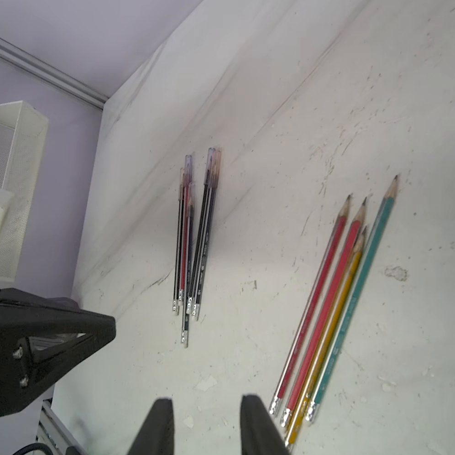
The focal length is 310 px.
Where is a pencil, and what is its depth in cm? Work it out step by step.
Pixel: (371, 247)
Edge pixels: (308, 420), (397, 176)
Apparent size = √((397 − 308)² + (420 − 176)²) = 260 px
Real size ≈ 18.4 cm
Depth = focal length × real size ÷ apparent size = 310 × 18.4 ÷ 260 = 21.9 cm
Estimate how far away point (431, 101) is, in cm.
22.0
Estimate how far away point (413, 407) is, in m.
0.193
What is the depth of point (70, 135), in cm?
80.4
